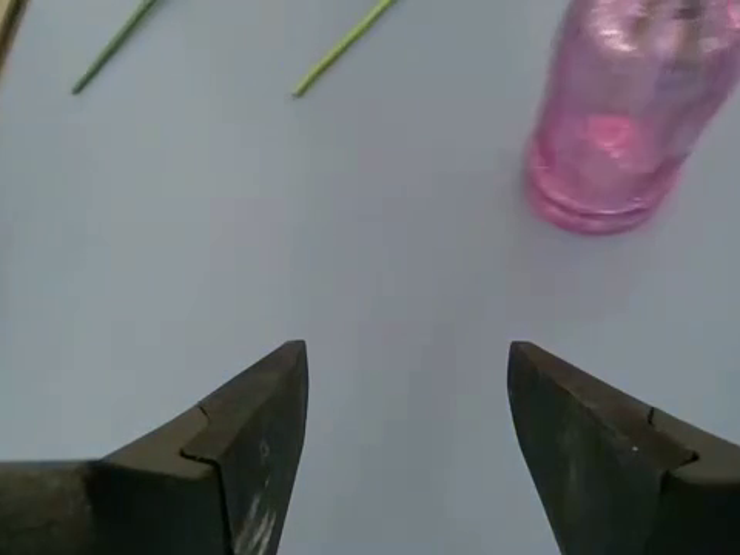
Q1. Point to a pink vase, then give the depth in millimetres. If something is missing from the image, reply not visible.
A1. (635, 107), 159 mm

Q2. For this image, determine the depth of pixel (429, 293). Answer in millimetres.
A2. approx. 233 mm

